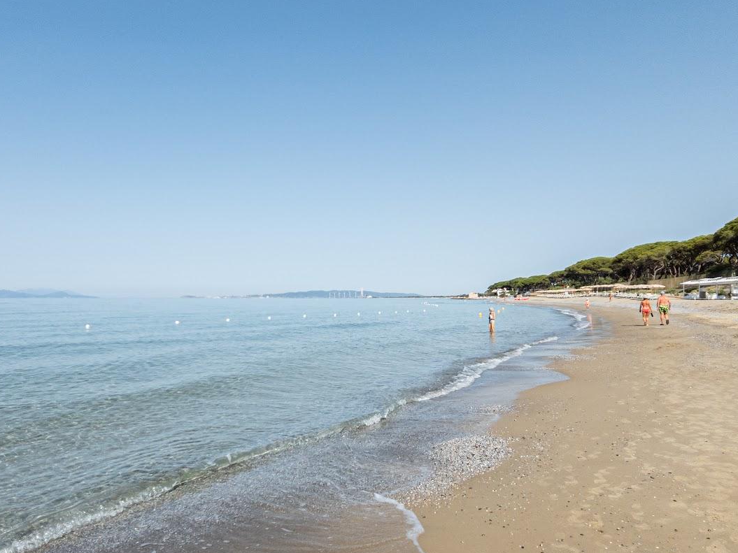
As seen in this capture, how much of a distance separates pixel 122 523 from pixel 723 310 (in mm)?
49487

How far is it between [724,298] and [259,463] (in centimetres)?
6377

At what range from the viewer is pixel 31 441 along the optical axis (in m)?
9.77

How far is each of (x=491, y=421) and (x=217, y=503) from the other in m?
6.38

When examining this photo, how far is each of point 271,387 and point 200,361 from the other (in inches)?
316

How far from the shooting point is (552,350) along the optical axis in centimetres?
2429

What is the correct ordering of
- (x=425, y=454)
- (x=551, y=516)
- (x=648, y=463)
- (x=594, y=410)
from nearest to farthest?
(x=551, y=516)
(x=648, y=463)
(x=425, y=454)
(x=594, y=410)

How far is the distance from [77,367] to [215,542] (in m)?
17.9

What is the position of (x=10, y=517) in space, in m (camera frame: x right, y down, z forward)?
(-4.97, 3.35, 6.30)

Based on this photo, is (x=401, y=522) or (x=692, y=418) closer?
(x=401, y=522)

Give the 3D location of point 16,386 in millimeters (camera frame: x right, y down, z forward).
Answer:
(-11998, 3785, 15663)

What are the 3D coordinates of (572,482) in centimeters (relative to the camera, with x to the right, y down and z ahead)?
(285, 294, 676)

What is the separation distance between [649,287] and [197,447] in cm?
8451

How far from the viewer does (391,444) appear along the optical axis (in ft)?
30.8

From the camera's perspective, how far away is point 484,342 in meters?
30.8

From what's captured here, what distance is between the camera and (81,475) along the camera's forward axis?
7.85 meters

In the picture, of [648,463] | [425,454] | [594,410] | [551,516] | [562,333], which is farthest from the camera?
[562,333]

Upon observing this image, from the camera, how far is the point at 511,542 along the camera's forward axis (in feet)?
17.0

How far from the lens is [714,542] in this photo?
16.0 feet

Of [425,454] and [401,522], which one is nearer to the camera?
[401,522]

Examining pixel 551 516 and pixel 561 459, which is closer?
pixel 551 516

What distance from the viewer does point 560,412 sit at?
1119cm

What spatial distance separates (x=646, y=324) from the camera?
34.4 metres
